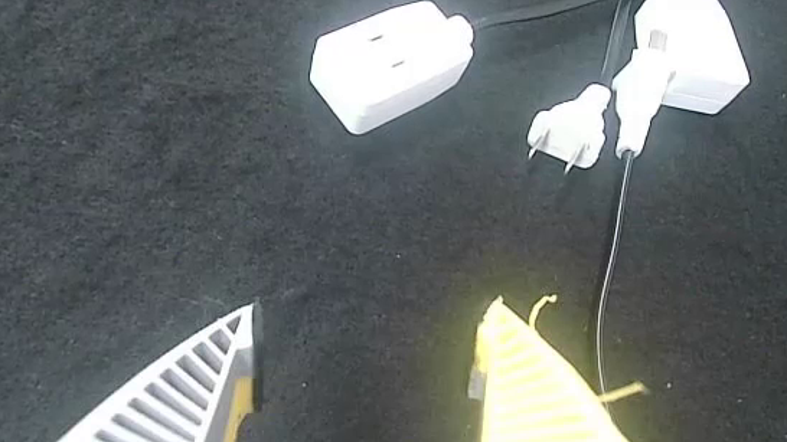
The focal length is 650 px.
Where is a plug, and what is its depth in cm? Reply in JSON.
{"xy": [381, 66], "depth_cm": 20.7}
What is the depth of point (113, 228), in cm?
18.8
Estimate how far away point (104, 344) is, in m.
0.173
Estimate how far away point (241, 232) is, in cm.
19.5
